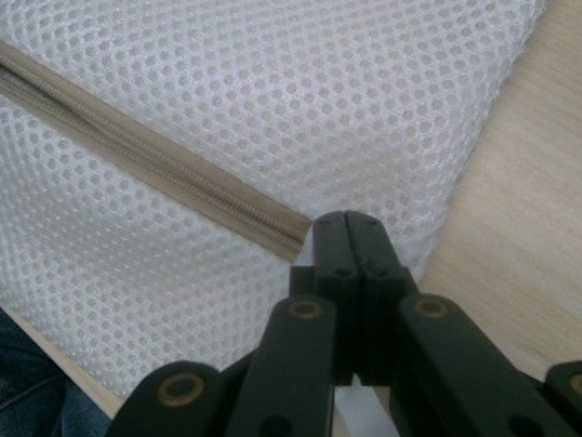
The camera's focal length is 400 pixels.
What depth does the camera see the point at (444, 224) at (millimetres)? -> About 110 millimetres
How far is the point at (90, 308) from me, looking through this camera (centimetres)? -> About 12.6 centimetres
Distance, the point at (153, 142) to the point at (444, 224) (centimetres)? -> About 9.0 centimetres
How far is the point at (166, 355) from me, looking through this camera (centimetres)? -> About 10.7 centimetres
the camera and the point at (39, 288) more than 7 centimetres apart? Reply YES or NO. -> YES
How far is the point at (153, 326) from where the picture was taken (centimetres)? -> About 11.8 centimetres
